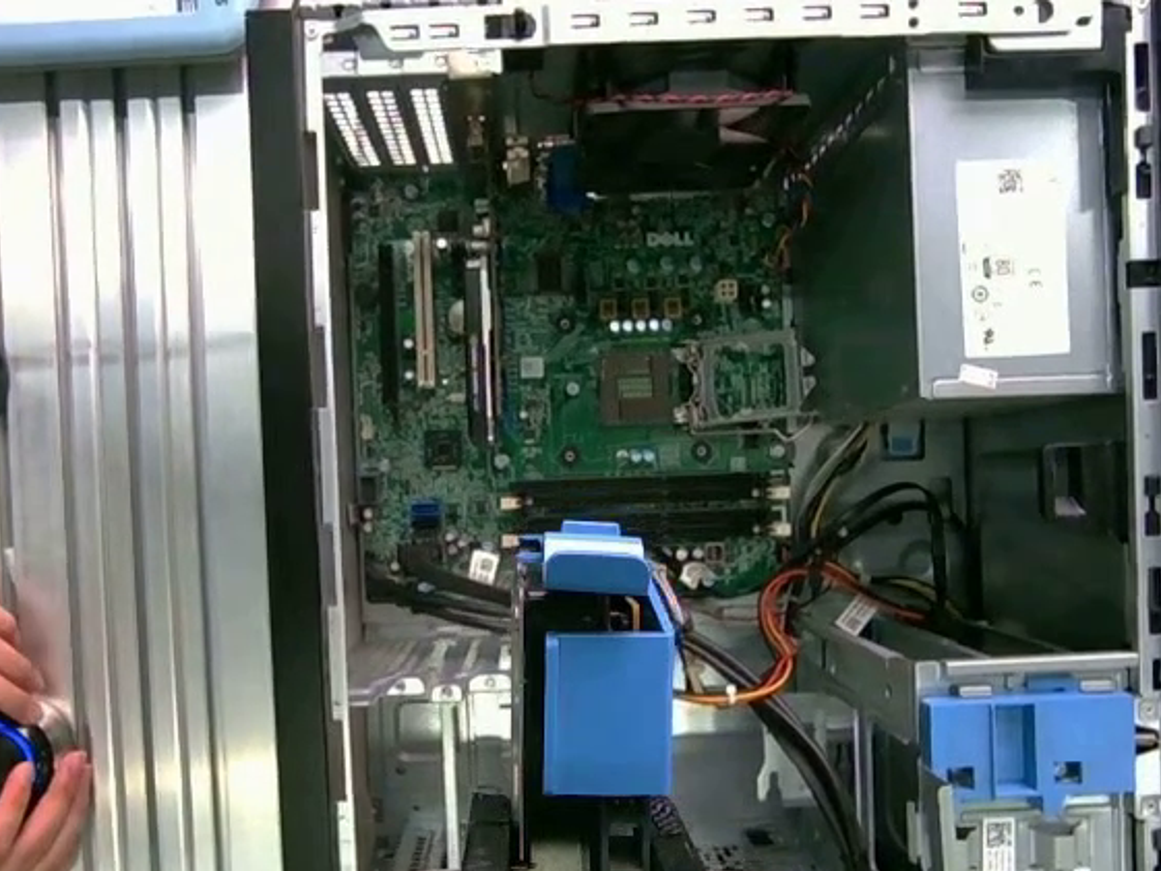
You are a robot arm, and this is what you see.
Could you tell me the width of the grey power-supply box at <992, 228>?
14.9 centimetres
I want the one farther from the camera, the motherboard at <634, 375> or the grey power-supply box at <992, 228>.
the motherboard
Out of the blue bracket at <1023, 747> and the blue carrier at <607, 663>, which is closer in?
the blue carrier
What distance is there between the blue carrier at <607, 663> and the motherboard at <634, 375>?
35.3 centimetres
